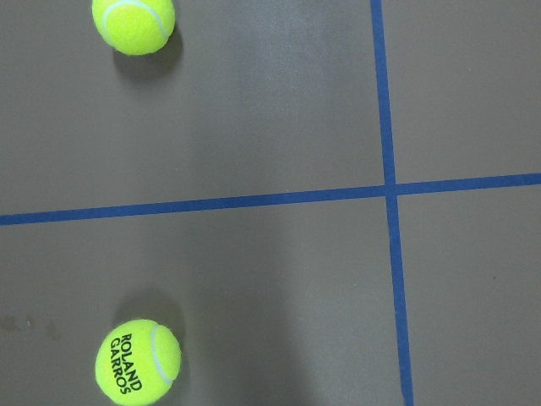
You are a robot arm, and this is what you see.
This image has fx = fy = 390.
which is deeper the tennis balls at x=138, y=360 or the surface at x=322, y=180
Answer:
surface at x=322, y=180
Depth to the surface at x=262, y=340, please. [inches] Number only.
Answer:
14.2
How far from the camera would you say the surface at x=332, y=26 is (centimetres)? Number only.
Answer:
36.3
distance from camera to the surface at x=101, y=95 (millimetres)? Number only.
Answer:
380
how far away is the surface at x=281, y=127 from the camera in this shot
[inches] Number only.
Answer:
14.4
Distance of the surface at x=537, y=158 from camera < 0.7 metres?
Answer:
yep
